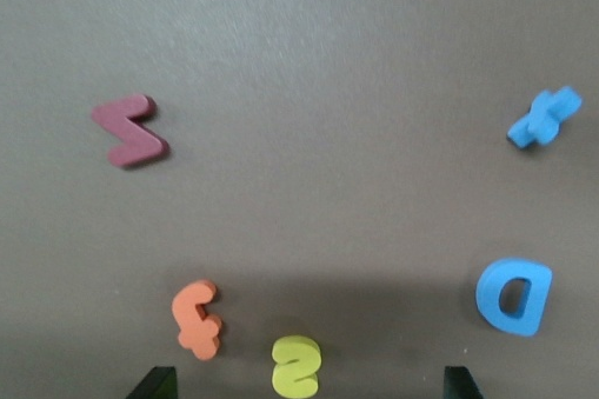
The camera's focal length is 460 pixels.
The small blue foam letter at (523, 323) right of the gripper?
yes
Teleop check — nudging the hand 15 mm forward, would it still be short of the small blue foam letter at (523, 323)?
yes
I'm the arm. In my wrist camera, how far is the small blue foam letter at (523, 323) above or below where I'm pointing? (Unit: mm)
9 mm up relative to the gripper axis.
